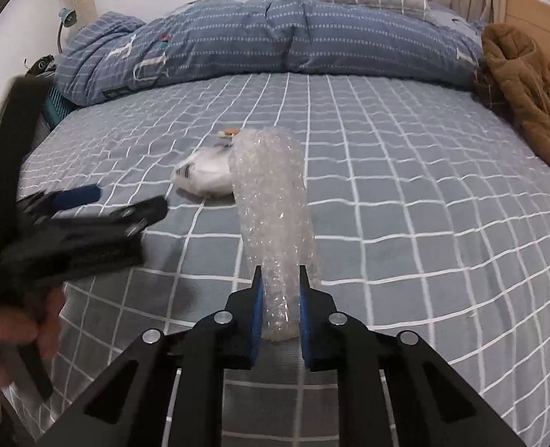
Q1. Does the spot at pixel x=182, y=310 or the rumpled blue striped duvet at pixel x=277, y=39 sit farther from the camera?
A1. Looking at the spot at pixel x=182, y=310 and the rumpled blue striped duvet at pixel x=277, y=39, the one further back is the rumpled blue striped duvet at pixel x=277, y=39.

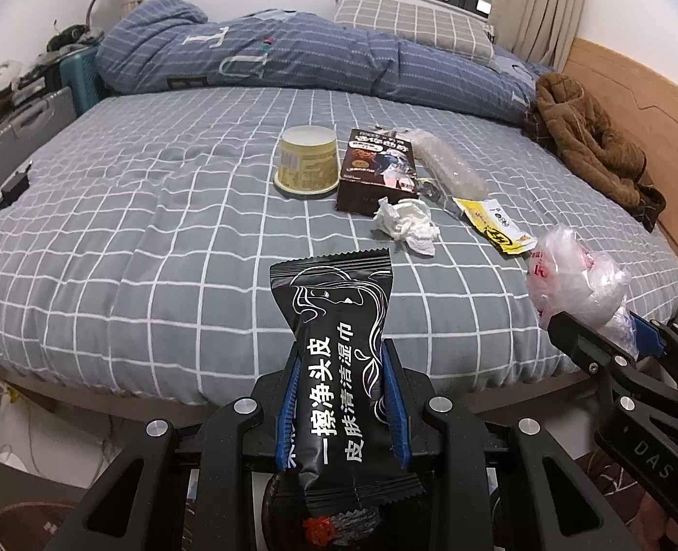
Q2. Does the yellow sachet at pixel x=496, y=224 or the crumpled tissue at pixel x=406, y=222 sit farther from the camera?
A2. Looking at the yellow sachet at pixel x=496, y=224 and the crumpled tissue at pixel x=406, y=222, the one further back is the yellow sachet.

